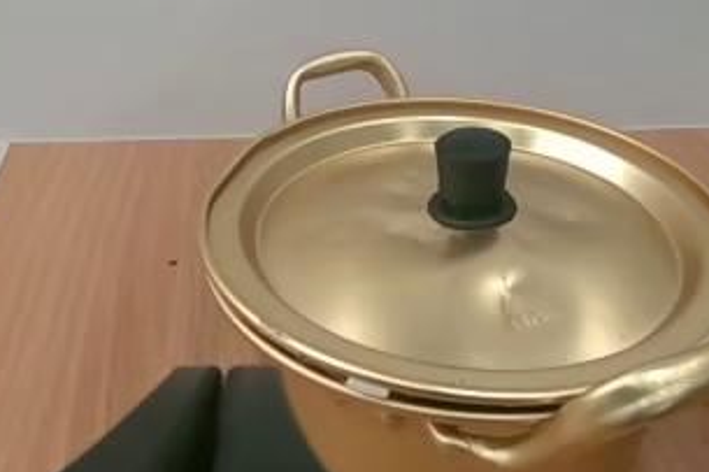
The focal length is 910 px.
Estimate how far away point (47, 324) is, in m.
0.364
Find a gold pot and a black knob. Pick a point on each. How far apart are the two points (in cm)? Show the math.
Gold pot: at (489, 287), depth: about 26.0 cm
Black knob: at (470, 201), depth: about 27.9 cm
Offset across the image: about 2.4 cm
Depth offset = 27.9 - 26.0 = 1.9 cm
Straight-line distance = sqrt(offset across the image^2 + depth offset^2) = sqrt(2.4^2 + 1.9^2) = 3.1 cm
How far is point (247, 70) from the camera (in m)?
0.482
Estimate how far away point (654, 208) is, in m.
0.305
